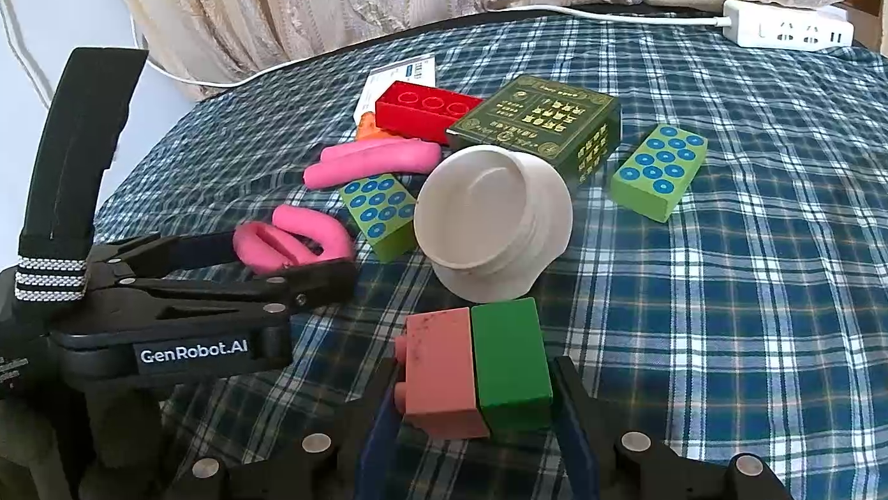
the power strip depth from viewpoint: 25.6 centimetres.
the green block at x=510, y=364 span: 3.7 centimetres.
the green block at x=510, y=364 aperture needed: 1.9 centimetres.
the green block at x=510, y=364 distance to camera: 10.2 centimetres.
